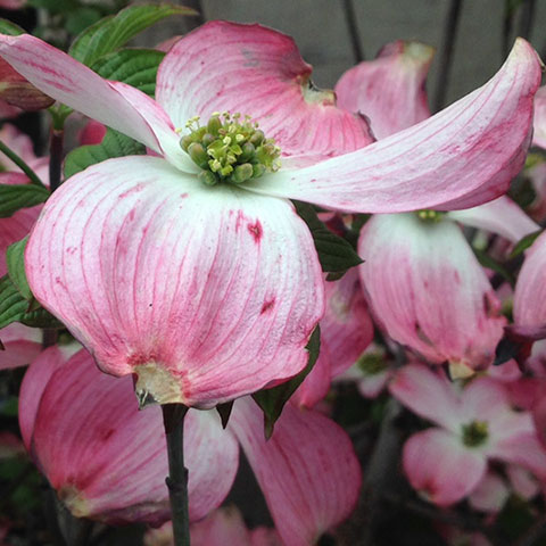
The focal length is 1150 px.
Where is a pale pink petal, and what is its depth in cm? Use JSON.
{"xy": [179, 279], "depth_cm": 14.3}
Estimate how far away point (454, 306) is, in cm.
19.4
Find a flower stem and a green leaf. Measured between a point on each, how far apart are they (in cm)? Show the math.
Flower stem: at (56, 158), depth ≈ 18.5 cm
Green leaf: at (120, 30), depth ≈ 18.6 cm
Gap in the image plane ≈ 2.3 cm
Depth gap = 18.6 - 18.5 = 0.1 cm
Straight-line distance = √(gap in the image plane² + depth gap²) = √(2.3² + 0.1²) = 2.3 cm
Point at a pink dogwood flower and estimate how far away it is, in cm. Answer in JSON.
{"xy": [429, 241], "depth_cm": 20.3}
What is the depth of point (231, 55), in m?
0.177
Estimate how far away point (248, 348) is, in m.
0.137
